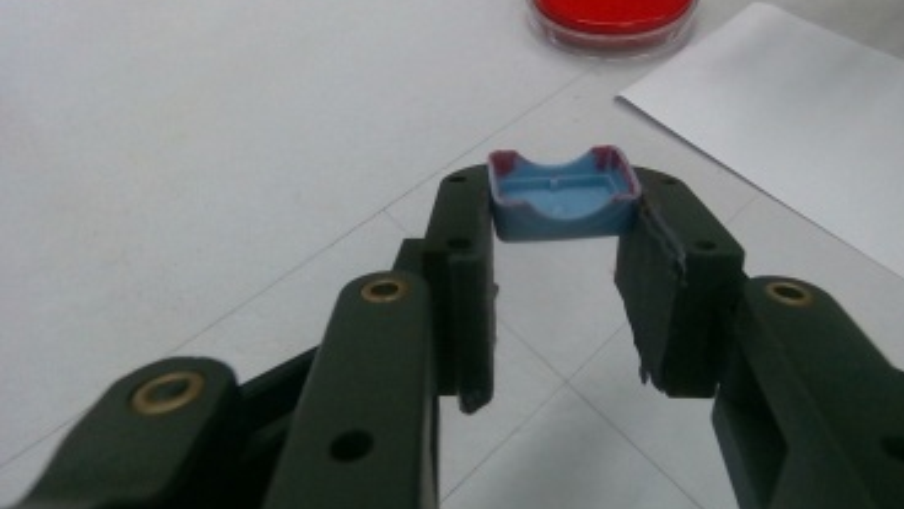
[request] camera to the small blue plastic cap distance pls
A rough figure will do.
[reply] 9 cm.
